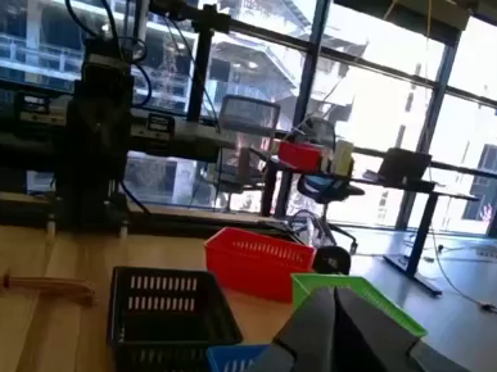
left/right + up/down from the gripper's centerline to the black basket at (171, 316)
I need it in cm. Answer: Shift it 16.2 centimetres left and 21.3 centimetres down.
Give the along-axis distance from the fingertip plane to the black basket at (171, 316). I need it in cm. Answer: Approximately 33.1 centimetres.
